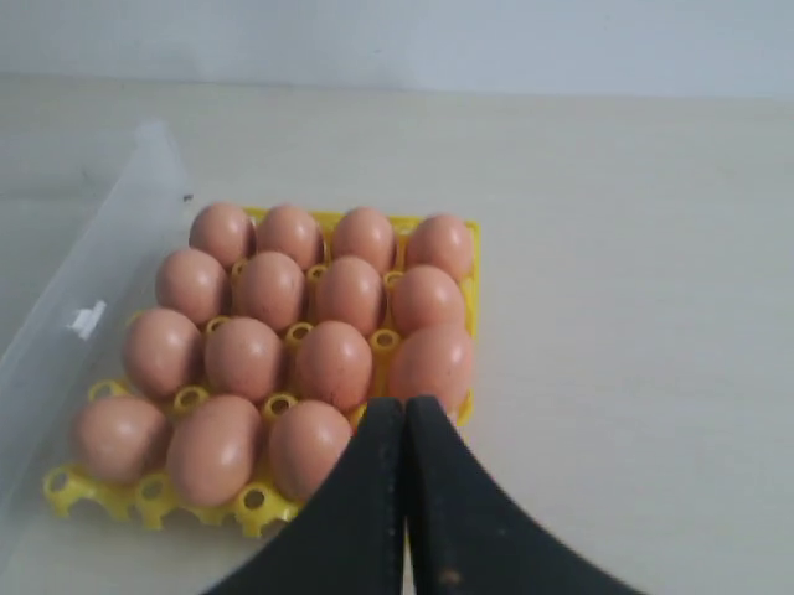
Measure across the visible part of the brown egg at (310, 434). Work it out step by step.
Real span: about 4.3 cm
Edges: (278, 486), (330, 405)
Span in pixels = sqrt((330 - 278)^2 + (486 - 405)^2) = 96 px
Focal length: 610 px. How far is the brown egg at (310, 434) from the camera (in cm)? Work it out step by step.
Distance = focal length * real span / span in pixels = 610 * 4.3 / 96 = 27.3 cm
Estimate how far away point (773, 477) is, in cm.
32.8
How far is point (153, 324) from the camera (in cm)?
32.4
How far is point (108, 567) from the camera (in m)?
0.307
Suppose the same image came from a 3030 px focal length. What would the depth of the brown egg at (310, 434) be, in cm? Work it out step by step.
Distance = focal length * real span / span in pixels = 3030 * 4.3 / 96 = 135.7 cm
